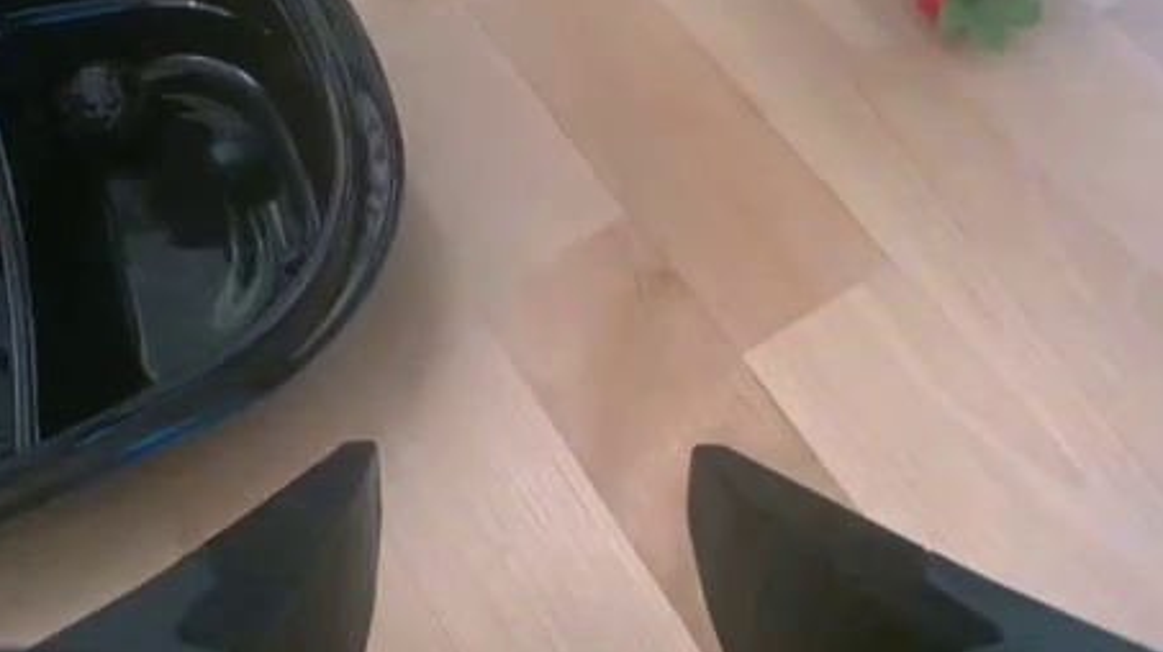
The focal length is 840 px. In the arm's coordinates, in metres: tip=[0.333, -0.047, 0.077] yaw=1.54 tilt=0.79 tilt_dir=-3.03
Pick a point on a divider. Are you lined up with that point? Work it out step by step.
Divider: pixel (11, 278)
Spot straight below the gripper: (575, 597)
Offset right in the picture ≈ -0.124 m
Offset up in the picture ≈ 0.067 m
Picture right, in the arm's axes = (cos(yaw), sin(yaw)) = (cos(1.54), sin(1.54)) = (0.031, 1.000)
Picture up, in the arm's axes = (-sin(yaw), cos(yaw)) = (-1.000, 0.031)
Move = offset right · picture right + offset up · picture up = -0.124 · (0.031, 1.000) + 0.067 · (-1.000, 0.031) = (-0.071, -0.122) m
New position = tip + move = (0.333, -0.047) + (-0.071, -0.122) = (0.262, -0.169) m
Distance to move = √((-0.071)² + (-0.122)²) = 0.141 m
Lined up (within 0.02 m)? 0.141 ≥ 0.02, so no
